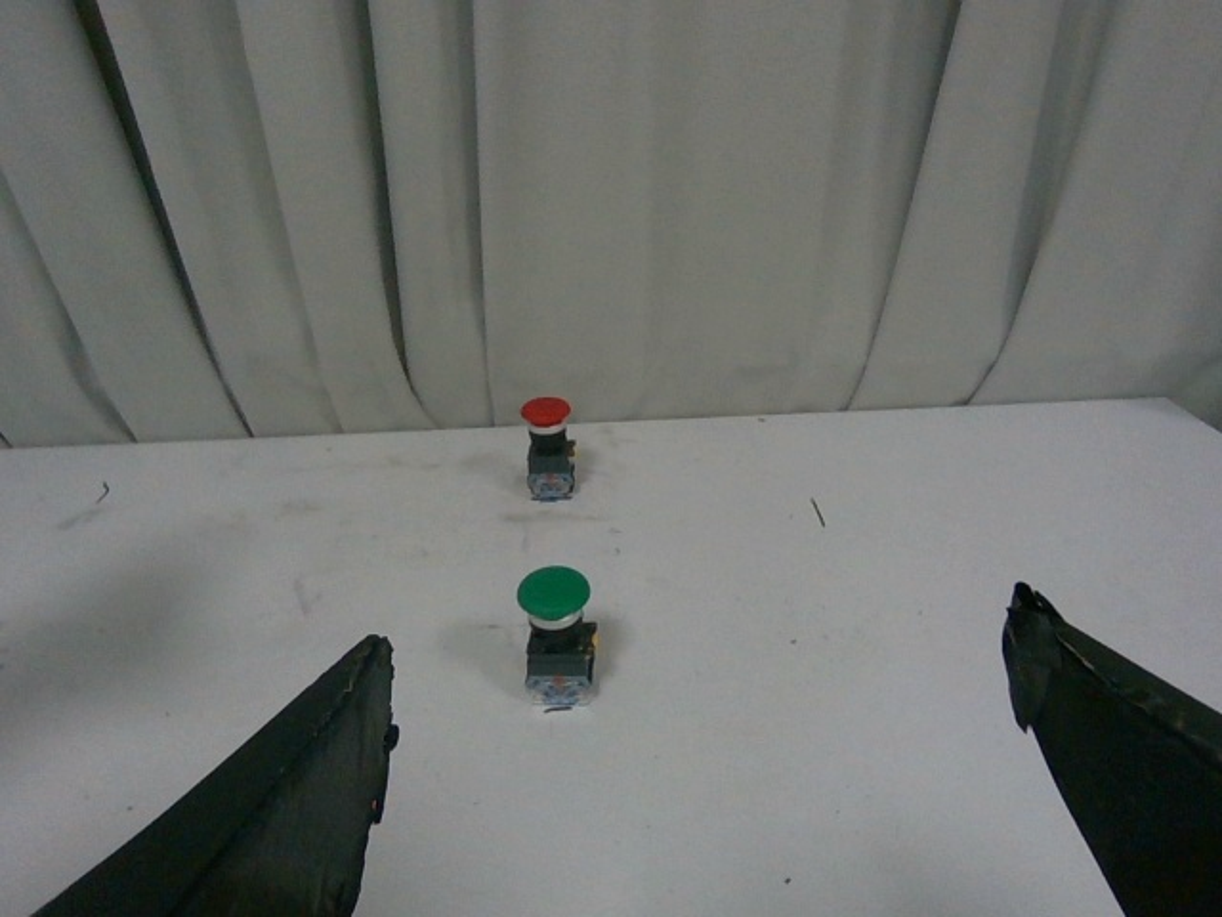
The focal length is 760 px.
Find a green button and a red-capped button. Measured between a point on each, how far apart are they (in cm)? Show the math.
Green button: pixel (554, 593), depth ~ 39.3 cm
Red-capped button: pixel (541, 411), depth ~ 57.6 cm
Offset across the image ~ 11.0 cm
Depth offset = 57.6 - 39.3 = 18.3 cm
Distance = sqrt(offset across the image**2 + depth offset**2) = sqrt(11.0**2 + 18.3**2) = 21.4 cm
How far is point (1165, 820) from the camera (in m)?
0.076
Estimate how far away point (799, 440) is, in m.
0.677
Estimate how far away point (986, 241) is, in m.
0.611
